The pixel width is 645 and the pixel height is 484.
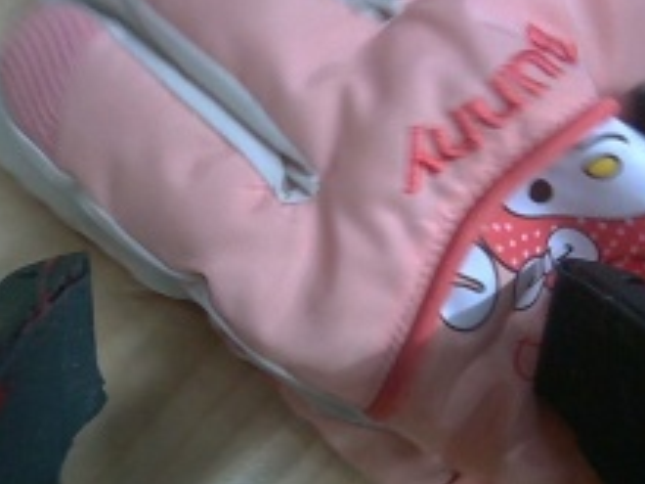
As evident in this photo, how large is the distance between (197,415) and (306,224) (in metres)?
0.06

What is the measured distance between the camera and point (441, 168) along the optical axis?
9.1 centimetres

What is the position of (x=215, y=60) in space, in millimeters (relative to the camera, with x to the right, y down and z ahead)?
(-16, -26, 92)

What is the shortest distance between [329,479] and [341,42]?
92 millimetres

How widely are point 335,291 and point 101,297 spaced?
0.06 metres

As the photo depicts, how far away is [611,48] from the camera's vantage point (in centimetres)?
10.2

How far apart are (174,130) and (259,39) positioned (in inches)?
0.69

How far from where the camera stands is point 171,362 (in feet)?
0.43

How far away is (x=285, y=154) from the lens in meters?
0.09

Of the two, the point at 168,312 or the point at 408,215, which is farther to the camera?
the point at 168,312

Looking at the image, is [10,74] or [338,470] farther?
[338,470]

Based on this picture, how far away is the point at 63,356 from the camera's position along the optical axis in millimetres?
83

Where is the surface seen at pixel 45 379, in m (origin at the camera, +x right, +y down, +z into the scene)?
(-0.035, 0.017, 0.077)

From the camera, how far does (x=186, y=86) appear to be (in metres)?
0.09

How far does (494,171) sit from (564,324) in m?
0.02

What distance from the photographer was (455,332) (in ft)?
0.30

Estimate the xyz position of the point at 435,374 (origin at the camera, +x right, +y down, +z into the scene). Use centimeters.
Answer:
(1.6, 1.9, 9.3)

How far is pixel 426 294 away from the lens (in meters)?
0.09

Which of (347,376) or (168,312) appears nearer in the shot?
(347,376)

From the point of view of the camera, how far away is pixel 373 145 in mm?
91

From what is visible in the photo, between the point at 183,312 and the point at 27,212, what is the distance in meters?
0.04
